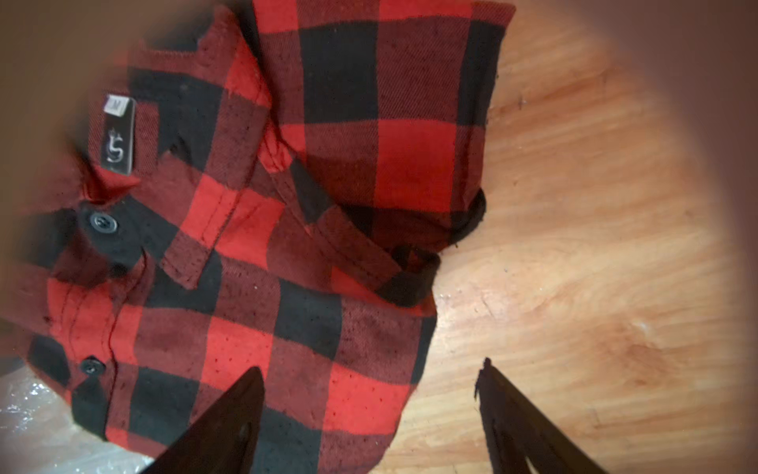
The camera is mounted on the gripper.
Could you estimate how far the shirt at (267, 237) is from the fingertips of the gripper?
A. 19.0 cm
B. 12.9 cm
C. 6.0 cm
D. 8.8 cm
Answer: D.
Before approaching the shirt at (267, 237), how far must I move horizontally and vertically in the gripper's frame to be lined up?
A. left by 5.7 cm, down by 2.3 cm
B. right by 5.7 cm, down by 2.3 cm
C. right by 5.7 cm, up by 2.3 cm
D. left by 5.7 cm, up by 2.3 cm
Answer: D.
